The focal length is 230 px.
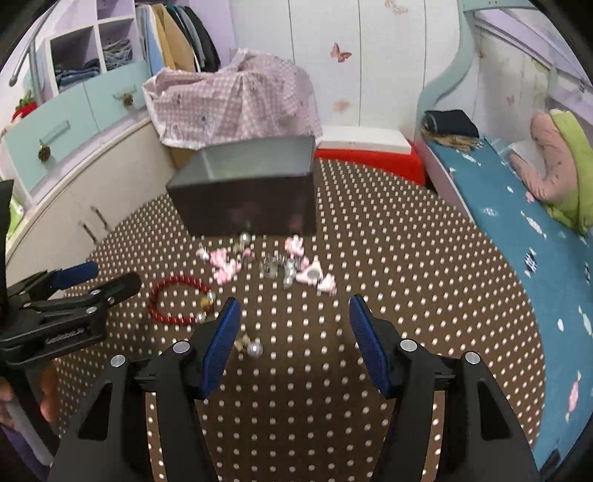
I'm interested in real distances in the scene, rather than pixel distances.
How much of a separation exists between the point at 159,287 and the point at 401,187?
11.92 inches

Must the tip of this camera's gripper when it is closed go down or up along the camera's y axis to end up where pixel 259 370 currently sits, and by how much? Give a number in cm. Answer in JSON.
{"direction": "down", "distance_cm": 4.9}

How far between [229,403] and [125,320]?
13.6cm

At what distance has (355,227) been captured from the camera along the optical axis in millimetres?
225

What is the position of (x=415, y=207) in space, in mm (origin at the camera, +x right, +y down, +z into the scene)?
(143, -46, 236)

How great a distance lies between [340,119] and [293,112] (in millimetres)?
531

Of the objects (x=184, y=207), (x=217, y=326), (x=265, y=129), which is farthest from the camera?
(x=265, y=129)

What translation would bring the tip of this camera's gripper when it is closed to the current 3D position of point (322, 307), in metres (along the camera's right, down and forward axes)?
(0.022, 0.010, 0.042)

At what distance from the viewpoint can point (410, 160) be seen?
1061 mm

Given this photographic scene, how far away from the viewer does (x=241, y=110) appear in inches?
25.86

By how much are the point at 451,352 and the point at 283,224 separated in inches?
7.25

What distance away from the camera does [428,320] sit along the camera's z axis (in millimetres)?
148

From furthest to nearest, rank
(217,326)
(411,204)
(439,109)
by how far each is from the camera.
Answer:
(439,109) → (411,204) → (217,326)

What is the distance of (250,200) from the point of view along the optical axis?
197mm

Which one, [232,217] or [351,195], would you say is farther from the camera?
[351,195]

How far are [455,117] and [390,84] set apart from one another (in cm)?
44.4

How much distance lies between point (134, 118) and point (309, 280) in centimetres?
106.8

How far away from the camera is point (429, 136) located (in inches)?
40.40

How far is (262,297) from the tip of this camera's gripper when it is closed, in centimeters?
5.9

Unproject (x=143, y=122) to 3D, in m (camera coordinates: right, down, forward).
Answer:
(-0.608, -0.508, 0.691)

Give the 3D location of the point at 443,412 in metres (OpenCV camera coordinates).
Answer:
(0.102, 0.112, 0.097)

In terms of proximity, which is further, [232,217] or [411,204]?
[411,204]

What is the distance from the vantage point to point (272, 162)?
0.634ft

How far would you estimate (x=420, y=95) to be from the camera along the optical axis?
102.9 centimetres

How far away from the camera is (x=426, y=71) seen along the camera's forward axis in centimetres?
90.0

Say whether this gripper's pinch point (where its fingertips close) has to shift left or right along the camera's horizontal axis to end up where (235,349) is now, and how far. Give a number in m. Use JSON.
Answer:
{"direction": "left", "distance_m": 0.043}
